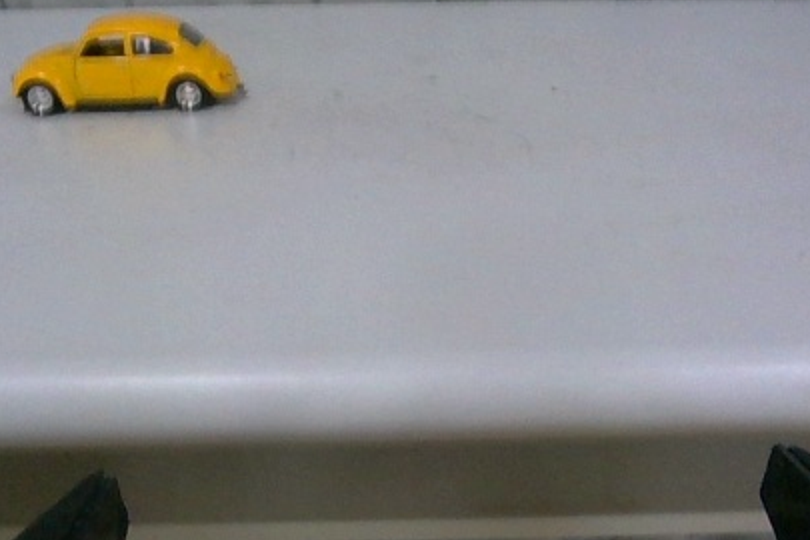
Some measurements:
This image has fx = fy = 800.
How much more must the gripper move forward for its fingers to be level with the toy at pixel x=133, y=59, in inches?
14.2

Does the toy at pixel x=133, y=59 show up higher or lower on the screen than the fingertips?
higher

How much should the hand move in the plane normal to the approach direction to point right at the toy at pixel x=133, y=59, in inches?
4.9 left, 1.3 down

